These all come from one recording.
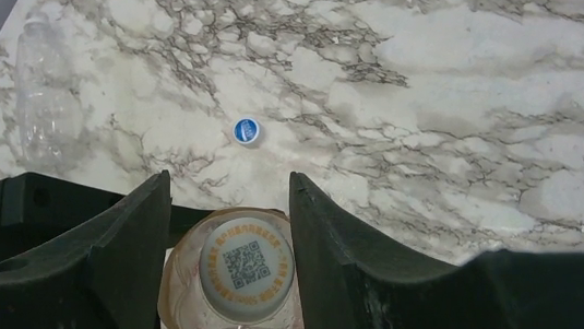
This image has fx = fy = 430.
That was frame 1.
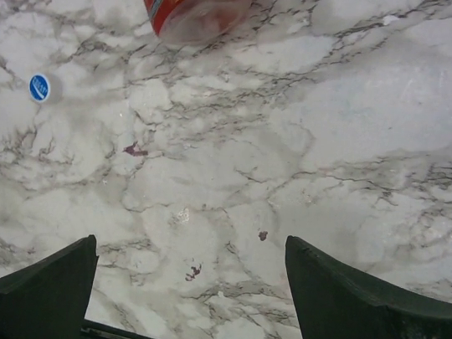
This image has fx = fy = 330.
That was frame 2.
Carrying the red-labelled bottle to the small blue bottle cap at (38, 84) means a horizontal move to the left in the frame.
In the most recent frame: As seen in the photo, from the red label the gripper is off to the right.
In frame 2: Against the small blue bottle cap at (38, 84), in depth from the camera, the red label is closer.
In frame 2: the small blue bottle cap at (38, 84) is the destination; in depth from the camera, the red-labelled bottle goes farther
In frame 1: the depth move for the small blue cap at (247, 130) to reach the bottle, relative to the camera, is closer
